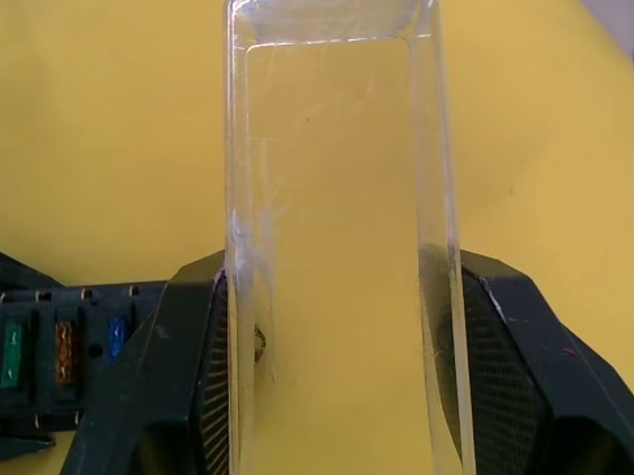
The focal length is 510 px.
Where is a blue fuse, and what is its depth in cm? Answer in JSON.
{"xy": [118, 327], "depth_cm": 16.8}
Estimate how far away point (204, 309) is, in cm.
7.2
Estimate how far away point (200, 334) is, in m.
0.068
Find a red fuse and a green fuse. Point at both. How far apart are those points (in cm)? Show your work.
Red fuse: at (66, 327), depth ≈ 16.7 cm
Green fuse: at (13, 347), depth ≈ 16.4 cm
Difference across the image ≈ 1.7 cm
Depth difference = 16.7 - 16.4 = 0.3 cm
Total distance = sqrt(difference across the image^2 + depth difference^2) = sqrt(1.7^2 + 0.3^2) = 1.7 cm
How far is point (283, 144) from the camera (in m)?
0.096
